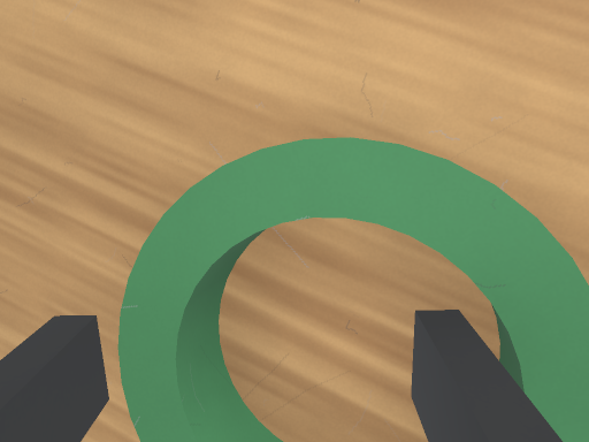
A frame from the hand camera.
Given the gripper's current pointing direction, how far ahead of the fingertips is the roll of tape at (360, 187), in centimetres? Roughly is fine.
1 cm
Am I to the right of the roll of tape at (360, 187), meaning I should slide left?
Nope
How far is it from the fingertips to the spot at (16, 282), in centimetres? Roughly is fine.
10 cm
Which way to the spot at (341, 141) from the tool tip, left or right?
Right
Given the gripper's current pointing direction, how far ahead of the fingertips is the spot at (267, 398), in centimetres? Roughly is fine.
3 cm
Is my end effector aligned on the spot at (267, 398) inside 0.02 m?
Nope
